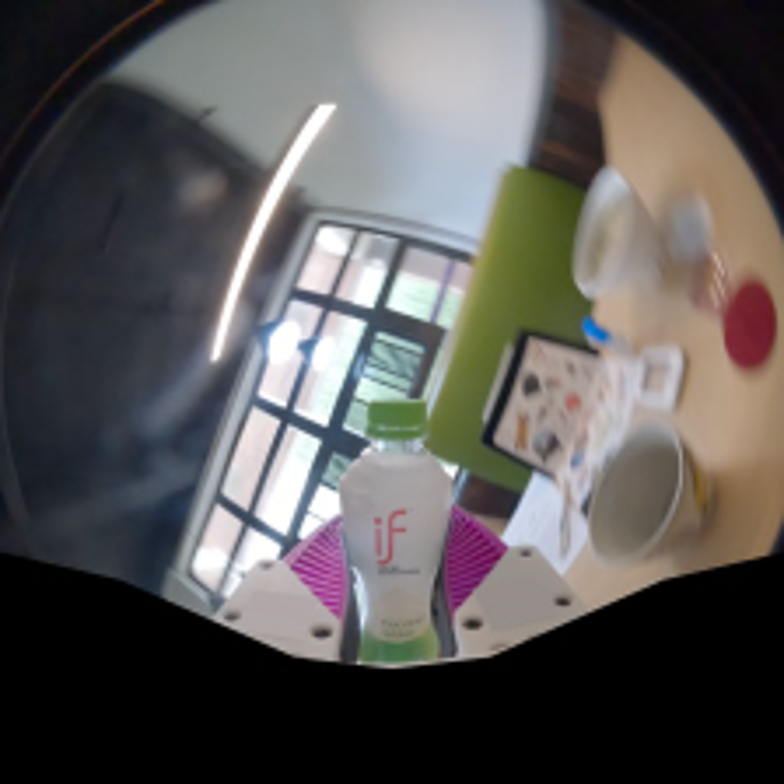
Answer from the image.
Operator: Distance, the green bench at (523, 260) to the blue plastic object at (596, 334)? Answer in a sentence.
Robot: The green bench at (523, 260) and the blue plastic object at (596, 334) sit about 0.818 m from each other.
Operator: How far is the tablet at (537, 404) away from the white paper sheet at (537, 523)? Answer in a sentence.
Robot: Measured point to point, the tablet at (537, 404) and the white paper sheet at (537, 523) are 0.219 m apart.
